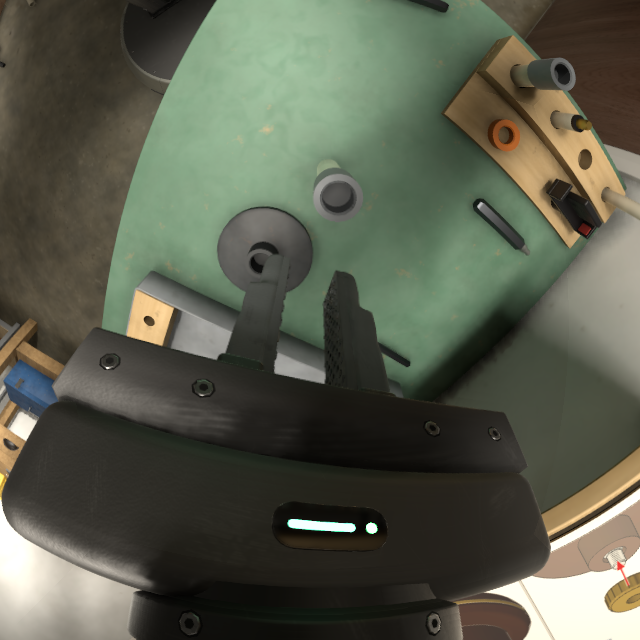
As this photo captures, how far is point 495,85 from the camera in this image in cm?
23.8

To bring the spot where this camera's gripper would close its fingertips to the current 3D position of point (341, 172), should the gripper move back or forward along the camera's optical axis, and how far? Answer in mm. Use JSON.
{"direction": "forward", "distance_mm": 40}

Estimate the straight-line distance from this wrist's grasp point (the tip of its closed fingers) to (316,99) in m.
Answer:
0.250

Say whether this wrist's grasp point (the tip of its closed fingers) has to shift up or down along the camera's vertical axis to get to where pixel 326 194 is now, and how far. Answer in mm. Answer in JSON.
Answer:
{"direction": "up", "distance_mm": 69}

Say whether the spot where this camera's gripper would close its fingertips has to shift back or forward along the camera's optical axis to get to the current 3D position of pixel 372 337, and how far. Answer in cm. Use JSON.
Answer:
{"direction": "back", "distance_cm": 4.0}

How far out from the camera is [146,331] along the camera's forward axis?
1.296ft

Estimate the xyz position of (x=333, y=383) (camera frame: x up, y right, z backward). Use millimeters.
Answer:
(-21, 4, -101)

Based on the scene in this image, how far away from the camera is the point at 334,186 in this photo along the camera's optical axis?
0.206m

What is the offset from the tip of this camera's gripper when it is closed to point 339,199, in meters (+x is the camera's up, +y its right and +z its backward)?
(0.066, 0.020, -0.060)

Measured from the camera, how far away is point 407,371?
20.24 inches

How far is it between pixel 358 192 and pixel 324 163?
12.1 cm

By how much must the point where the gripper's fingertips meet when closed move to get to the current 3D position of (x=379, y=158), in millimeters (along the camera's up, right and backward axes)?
(162, 73, -167)

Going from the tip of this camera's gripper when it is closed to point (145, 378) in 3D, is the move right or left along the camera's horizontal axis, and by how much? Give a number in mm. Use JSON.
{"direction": "left", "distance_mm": 28}

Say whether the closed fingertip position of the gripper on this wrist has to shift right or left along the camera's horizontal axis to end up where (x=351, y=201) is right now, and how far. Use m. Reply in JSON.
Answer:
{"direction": "right", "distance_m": 0.027}

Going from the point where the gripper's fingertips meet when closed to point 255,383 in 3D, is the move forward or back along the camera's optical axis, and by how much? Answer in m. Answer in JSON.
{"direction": "back", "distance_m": 0.089}

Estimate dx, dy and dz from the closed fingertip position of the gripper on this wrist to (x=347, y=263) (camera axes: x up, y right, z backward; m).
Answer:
(0.053, 0.041, -0.246)

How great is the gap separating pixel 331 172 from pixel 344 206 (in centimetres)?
2.6

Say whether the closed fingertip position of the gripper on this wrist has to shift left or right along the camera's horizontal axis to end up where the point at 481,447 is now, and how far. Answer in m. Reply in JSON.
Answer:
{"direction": "right", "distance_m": 0.045}

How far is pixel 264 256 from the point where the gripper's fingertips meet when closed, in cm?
24.1
